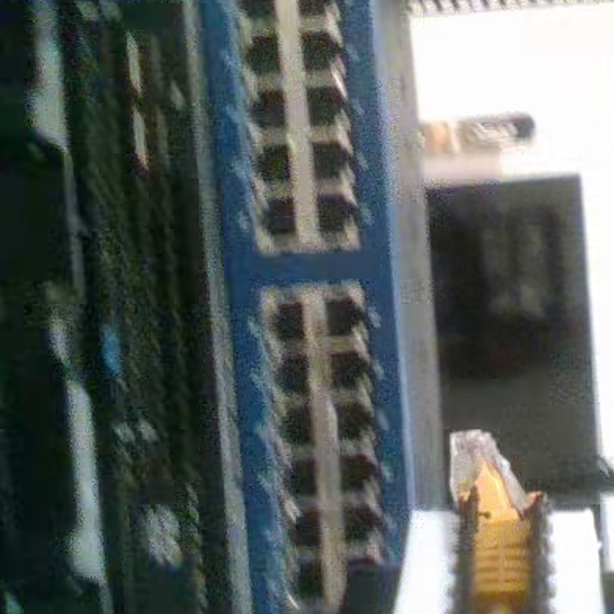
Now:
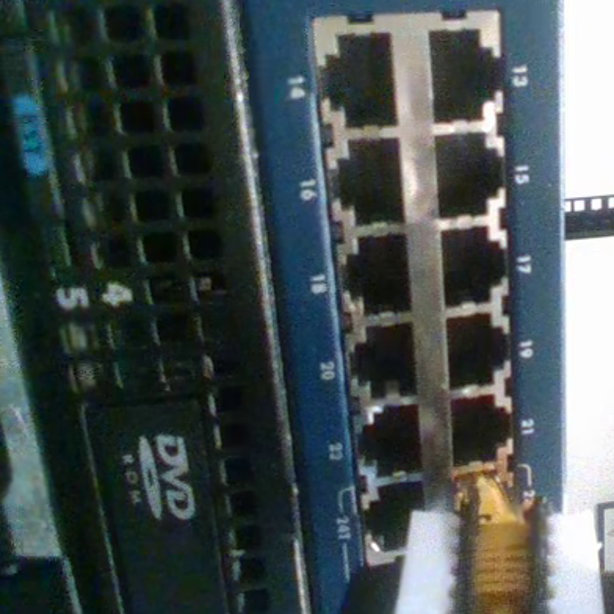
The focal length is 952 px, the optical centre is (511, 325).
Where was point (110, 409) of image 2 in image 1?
[136, 492]
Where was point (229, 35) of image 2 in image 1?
[212, 295]
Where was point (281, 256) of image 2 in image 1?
[240, 412]
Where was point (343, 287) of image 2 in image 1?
[276, 432]
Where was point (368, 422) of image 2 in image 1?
[292, 518]
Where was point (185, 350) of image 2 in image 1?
[180, 461]
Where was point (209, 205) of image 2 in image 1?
[198, 381]
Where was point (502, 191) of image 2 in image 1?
[367, 376]
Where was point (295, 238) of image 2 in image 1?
[248, 403]
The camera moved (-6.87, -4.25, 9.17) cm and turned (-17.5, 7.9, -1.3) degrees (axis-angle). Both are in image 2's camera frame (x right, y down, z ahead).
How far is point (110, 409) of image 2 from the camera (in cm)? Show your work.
In image 1: (136, 492)
Lens distortion: small
Without the rotation = (136, 492) rotated by (17.5, -7.9, 1.3) degrees = (-24, 189)
Shift in y = 189 − 409 = -220 px
Pixels from centre = 189 − 325 = -136 px
Depth = (focal length × move down − pixels from centre × move ahead) ÷ shift = (952 × (-4.25) − (-136) × 9.17) ÷ (-220) = (-4046 − (-1247.12)) ÷ (-220) = -2798.88 ÷ (-220) = 12.7 cm
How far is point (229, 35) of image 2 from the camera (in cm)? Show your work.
In image 1: (212, 295)
Lens distortion: small
Without the rotation = (212, 295) rotated by (17.5, -7.9, 1.3) degrees = (39, -29)
Shift in x = 39 − 229 = -190 px
Pixels from centre = 39 − 511 = -472 px
Depth = (focal length × move right − pixels from centre × move ahead) ÷ shift = (952 × (-6.87) − (-472) × 9.17) ÷ (-190) = (-6540.24 − (-4328.24)) ÷ (-190) = -2212 ÷ (-190) = 11.6 cm
